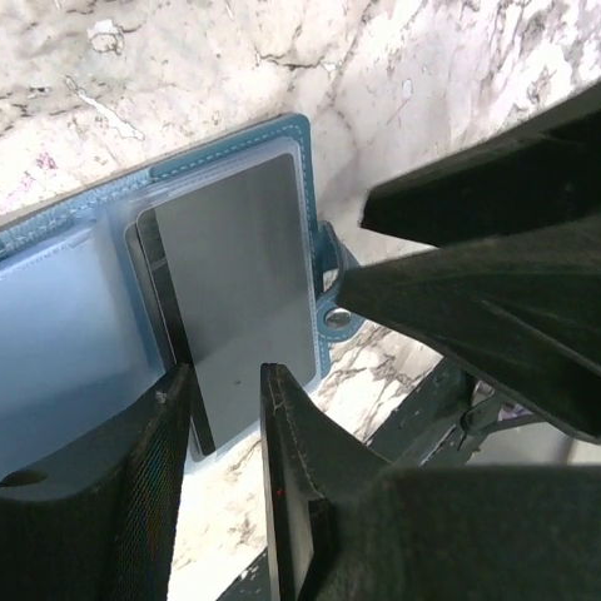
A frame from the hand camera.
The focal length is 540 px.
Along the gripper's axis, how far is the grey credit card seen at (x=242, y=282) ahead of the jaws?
1.1 in
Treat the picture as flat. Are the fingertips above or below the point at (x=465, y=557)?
above
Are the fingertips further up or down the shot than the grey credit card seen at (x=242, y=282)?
down
